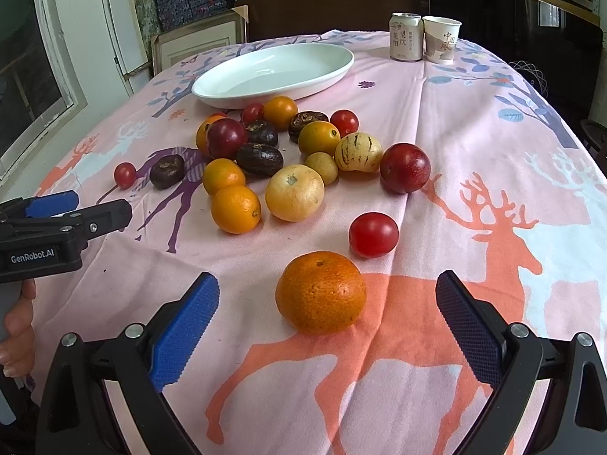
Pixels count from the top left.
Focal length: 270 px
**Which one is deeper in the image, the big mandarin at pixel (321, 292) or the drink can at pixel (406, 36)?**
Farther: the drink can

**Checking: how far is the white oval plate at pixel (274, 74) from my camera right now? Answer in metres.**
Around 0.422 m.

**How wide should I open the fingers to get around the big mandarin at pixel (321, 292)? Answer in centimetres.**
It measures about 4.5 cm.

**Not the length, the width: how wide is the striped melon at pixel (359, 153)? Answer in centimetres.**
Looks like 3.9 cm.

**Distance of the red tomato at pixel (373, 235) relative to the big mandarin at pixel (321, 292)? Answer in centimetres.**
5.6 cm or so.

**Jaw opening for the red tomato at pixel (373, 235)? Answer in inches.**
1.2 in wide.

